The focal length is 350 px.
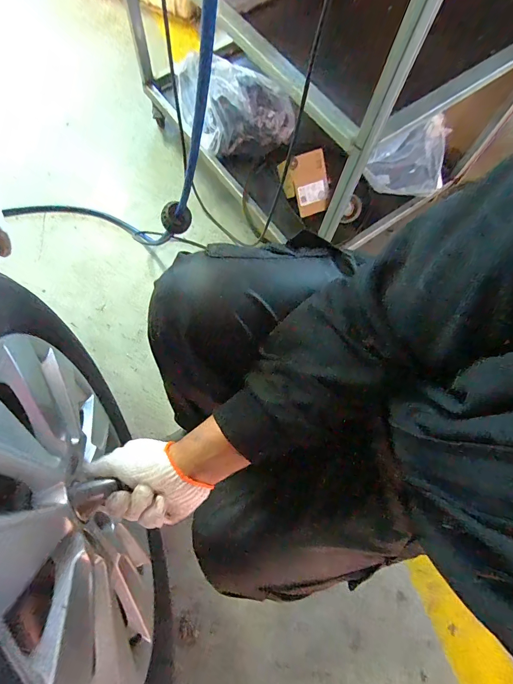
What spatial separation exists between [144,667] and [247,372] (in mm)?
367

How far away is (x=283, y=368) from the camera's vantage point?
1.247ft

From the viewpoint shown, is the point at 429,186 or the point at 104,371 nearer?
the point at 104,371

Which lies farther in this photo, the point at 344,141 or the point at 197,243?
the point at 197,243

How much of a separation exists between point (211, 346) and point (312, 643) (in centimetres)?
76.6

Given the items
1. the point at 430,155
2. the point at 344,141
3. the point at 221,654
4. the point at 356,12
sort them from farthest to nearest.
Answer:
the point at 430,155, the point at 356,12, the point at 221,654, the point at 344,141

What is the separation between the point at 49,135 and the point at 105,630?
1.379 meters

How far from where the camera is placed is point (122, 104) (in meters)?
1.128

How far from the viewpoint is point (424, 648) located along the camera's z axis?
28.66 inches

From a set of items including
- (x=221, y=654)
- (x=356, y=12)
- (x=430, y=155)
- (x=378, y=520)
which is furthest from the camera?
(x=430, y=155)

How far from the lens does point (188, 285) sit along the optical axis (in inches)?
15.06

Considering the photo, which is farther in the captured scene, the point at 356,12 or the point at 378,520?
the point at 356,12

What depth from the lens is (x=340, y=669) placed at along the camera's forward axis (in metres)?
0.708

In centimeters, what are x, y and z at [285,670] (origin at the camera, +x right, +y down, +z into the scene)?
(6.0, 70.7, 69.0)

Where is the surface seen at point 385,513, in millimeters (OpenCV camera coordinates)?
(154, 211, 417)

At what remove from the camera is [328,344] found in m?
0.368

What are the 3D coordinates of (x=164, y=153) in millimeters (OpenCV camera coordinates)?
(-308, -604, 1179)

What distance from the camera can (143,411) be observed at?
2.799 ft

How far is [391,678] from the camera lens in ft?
2.329

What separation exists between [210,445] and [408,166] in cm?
98.6

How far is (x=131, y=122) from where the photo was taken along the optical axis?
3.754 ft

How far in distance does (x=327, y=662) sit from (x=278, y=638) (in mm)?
113
